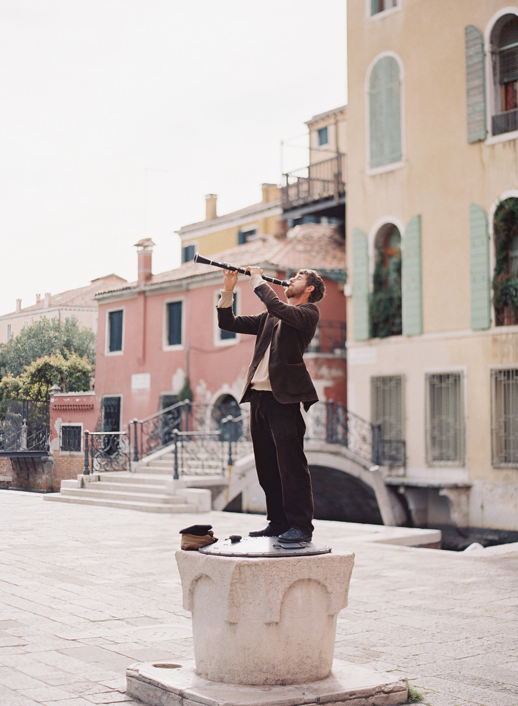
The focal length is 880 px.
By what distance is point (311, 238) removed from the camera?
868 inches

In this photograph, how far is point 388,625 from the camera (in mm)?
6010

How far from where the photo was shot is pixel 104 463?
1706 centimetres

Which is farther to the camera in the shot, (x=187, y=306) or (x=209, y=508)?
(x=187, y=306)

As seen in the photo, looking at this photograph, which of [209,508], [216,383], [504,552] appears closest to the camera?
[504,552]

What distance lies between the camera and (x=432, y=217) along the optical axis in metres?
18.0

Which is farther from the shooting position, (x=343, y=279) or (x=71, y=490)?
(x=343, y=279)

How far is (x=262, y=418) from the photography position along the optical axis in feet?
14.6

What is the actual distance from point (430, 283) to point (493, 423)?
3222 mm

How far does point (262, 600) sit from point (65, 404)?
7.48m

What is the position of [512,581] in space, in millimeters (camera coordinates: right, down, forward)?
(2306, 2076, 8018)

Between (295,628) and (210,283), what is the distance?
61.1 feet

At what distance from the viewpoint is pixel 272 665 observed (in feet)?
13.0

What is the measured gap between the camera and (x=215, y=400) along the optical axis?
21.9m

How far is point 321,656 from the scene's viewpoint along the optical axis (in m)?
4.12

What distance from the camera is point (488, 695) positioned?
4.26m

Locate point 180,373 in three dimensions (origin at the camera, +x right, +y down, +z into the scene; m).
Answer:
(-2.03, 0.54, 22.72)

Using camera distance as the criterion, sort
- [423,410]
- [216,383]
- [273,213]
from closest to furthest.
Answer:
[423,410] < [216,383] < [273,213]

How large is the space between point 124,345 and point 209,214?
1596cm

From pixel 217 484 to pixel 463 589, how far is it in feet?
30.5

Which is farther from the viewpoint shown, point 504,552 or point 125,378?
point 125,378

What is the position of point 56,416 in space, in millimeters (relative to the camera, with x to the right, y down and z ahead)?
(-2499, 782, 10825)

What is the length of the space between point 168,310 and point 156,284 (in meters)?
1.00
